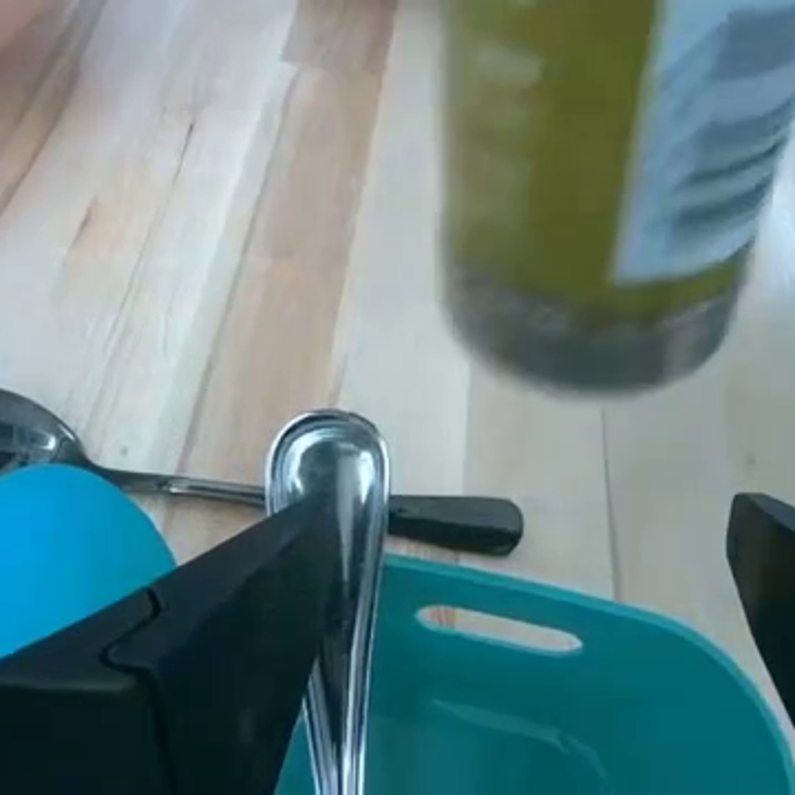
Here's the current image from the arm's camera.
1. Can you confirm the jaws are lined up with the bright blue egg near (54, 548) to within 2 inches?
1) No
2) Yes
1)
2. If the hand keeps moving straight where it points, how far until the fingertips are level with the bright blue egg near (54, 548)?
0.5 inches
